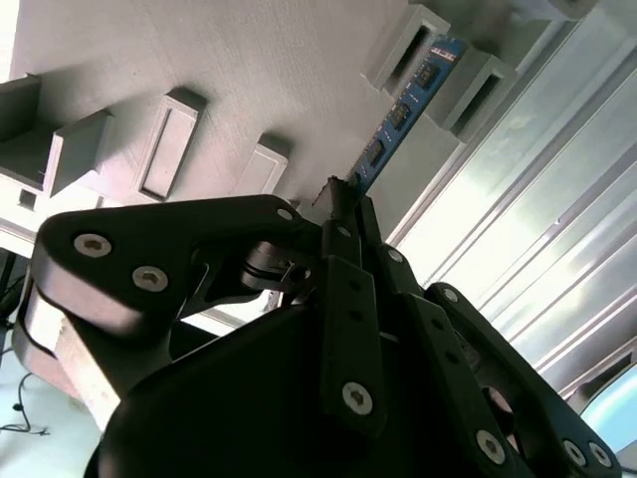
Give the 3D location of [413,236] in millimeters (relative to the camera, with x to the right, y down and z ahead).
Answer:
(57, 0, 235)

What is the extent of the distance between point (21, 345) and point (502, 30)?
0.21 m

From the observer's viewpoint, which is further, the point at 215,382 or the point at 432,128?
the point at 432,128

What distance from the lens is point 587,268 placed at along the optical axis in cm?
24.7

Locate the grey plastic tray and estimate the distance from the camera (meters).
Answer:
(230, 81), 0.186 meters

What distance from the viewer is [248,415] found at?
0.204ft

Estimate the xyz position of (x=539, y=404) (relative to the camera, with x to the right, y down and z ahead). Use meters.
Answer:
(0.052, 0.040, 0.092)

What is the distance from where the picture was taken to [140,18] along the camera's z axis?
6.79 inches

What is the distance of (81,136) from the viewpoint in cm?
17.6

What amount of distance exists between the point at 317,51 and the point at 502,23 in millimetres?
83

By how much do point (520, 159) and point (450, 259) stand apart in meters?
0.07

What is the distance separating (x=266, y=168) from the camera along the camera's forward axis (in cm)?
19.7

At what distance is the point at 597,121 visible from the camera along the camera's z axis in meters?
0.20

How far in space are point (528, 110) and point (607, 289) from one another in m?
0.14

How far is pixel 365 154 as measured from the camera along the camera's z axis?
0.546 ft

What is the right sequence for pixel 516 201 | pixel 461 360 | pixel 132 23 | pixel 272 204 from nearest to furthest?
pixel 461 360, pixel 272 204, pixel 132 23, pixel 516 201

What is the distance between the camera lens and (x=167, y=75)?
184 millimetres

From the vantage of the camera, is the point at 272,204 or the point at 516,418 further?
the point at 272,204
